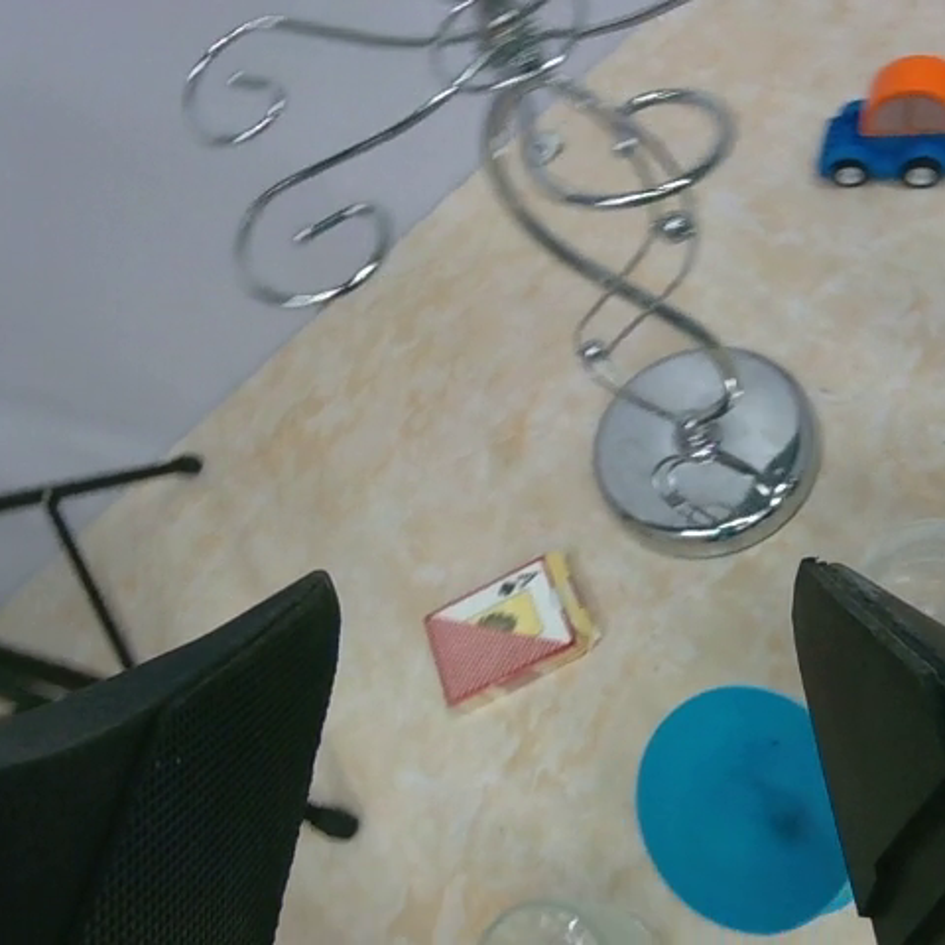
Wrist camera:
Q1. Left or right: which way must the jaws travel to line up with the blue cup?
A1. right

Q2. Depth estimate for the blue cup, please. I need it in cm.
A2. 31.7

